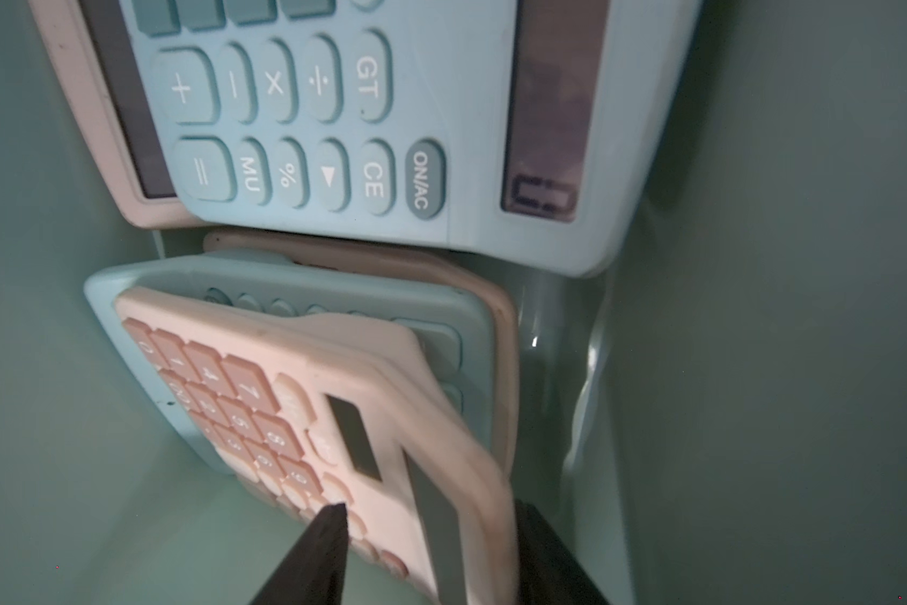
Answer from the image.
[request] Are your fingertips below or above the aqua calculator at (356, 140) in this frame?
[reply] below
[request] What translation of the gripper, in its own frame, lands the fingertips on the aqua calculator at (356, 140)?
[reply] 2.0 cm to the left, then 8.4 cm up, then 3.9 cm forward
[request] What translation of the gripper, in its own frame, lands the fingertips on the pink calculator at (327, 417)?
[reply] 2.6 cm to the left, then 2.8 cm up, then 0.6 cm forward
